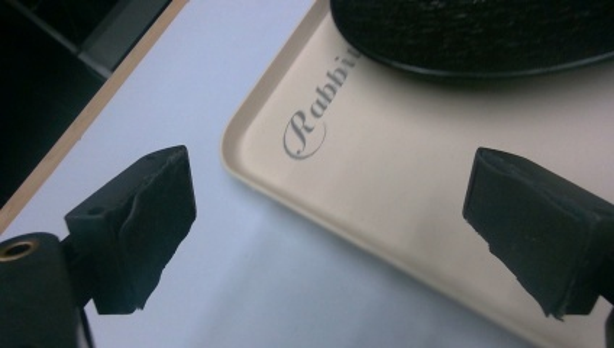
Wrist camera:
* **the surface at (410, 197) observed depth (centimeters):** 15.3
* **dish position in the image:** (469, 28)
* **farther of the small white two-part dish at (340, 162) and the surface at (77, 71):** no small white two-part dish in view
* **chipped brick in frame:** no
